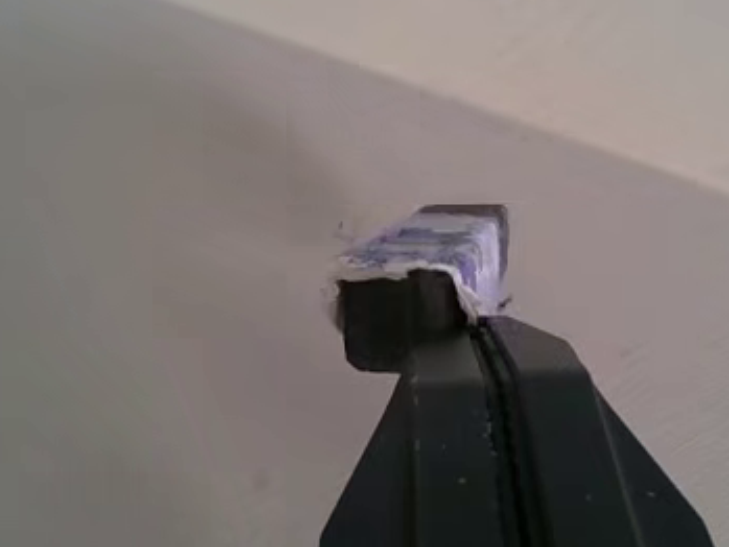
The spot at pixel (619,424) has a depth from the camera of 2.8 in.
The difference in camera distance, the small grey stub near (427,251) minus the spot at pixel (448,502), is 1.7 in.
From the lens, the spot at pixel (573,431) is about 2.7 in away.
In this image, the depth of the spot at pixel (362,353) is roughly 4.0 in.
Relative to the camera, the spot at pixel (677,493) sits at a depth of 2.6 in.
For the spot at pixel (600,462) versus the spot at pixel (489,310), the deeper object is the spot at pixel (489,310).
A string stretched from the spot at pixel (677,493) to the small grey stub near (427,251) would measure 1.9 in.
